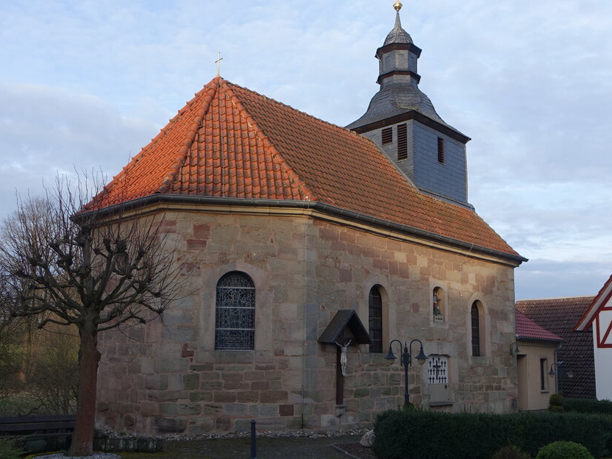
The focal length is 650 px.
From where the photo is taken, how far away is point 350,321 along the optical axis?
613 inches

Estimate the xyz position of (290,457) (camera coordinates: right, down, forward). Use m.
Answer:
(-0.29, 4.19, 11.71)

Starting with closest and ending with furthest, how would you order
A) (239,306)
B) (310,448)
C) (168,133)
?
(310,448) → (239,306) → (168,133)

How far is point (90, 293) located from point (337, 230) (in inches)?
283

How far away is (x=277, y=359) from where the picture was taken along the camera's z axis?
14789 millimetres

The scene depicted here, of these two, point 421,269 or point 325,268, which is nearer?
point 325,268

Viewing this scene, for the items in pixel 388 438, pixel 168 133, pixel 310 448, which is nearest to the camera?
pixel 388 438

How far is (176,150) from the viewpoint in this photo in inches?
664

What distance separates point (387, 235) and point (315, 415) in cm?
561

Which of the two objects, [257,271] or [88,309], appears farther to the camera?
[257,271]

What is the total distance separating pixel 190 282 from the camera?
14704 mm

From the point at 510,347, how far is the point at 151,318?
44.2 ft

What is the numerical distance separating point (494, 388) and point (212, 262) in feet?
38.5

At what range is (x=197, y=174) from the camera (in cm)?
1555

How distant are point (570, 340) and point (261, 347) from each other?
64.0 ft

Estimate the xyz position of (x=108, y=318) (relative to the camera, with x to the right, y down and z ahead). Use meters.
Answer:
(-3.36, 1.52, 11.03)

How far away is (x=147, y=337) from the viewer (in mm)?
14609

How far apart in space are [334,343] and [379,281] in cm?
301

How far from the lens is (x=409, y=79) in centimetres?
2501

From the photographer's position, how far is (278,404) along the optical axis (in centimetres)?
1455

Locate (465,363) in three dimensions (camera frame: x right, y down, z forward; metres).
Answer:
(5.08, 4.23, 20.35)

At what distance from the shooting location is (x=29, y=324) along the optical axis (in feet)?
47.8

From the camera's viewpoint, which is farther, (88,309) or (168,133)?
(168,133)
